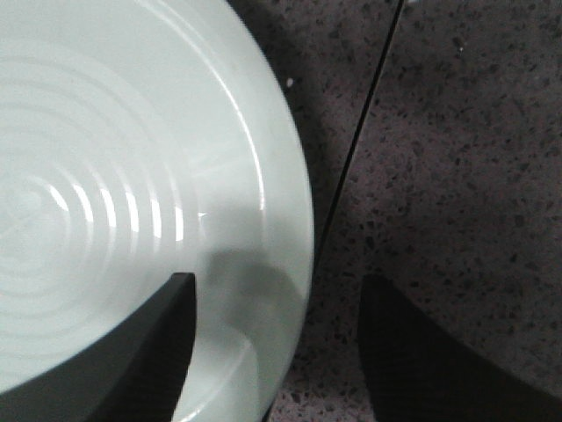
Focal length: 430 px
> quick q: the spot at (414, 51) under 20 cm from the cam?
Yes
> Tell me the distance from the camera to the spot at (193, 105).
13.2 cm
> Depth of the spot at (531, 107) from the viewer?
13.0 cm
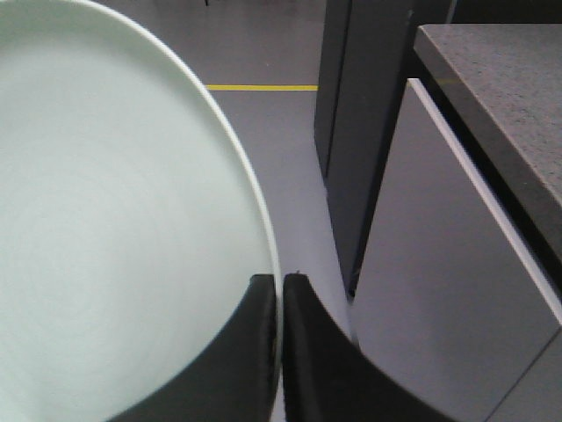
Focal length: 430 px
> quick q: the spot at (174, 194) under 30 cm from the cam?
Yes
> Tell me the distance from the camera to the spot at (237, 101).
221.1 cm
> Depth of the spot at (82, 263) from the viewer?
15.3 cm
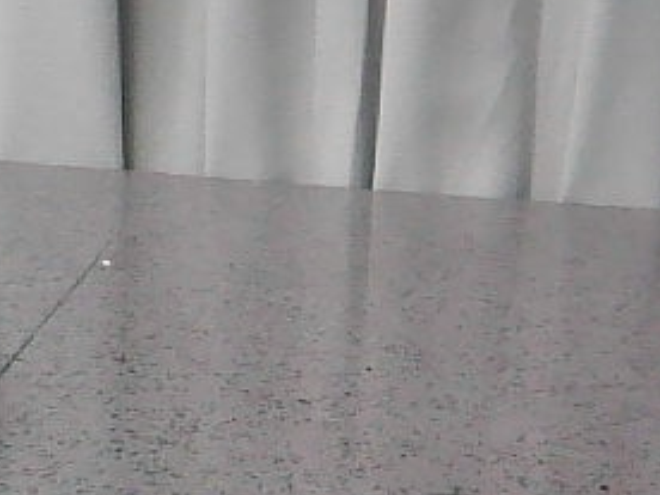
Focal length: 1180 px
> quick q: the spot at (197, 123) under 60 cm from the cam?
No
> Tell me the distance from the camera to the spot at (467, 27).
81.1 cm
> Depth of the spot at (465, 489) from the viewer?
41.9 cm
